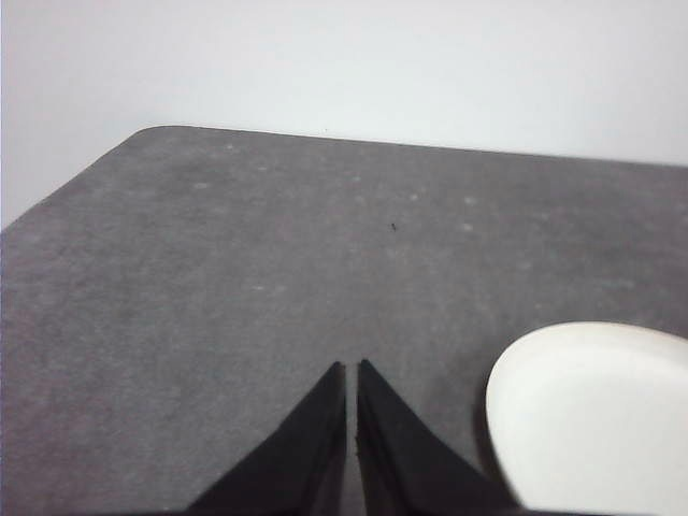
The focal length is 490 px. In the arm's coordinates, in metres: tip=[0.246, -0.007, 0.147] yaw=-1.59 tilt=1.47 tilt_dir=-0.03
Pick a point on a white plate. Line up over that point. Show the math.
White plate: pixel (590, 415)
Going straight down, the gripper lands: below the image
Error right in the image ≈ 0.154 m
Error up in the image ≈ 0.125 m
Image right, in the arm's axes = (cos(yaw), sin(yaw)) = (cos(-1.59), sin(-1.59)) = (-0.019, -1.000)
Image up, in the arm's axes = (-sin(yaw), cos(yaw)) = (1.000, -0.019)
Move = error right × image right + error up × image up = 0.154 × (-0.019, -1.000) + 0.125 × (1.000, -0.019) = (0.122, -0.156) m
Target = tip + move = (0.246, -0.007) + (0.122, -0.156) = (0.368, -0.163) m
Length of the move = √(0.122² + (-0.156)²) = 0.198 m
Lined up before moving (within 0.02 m)? 0.198 ≥ 0.02, so no
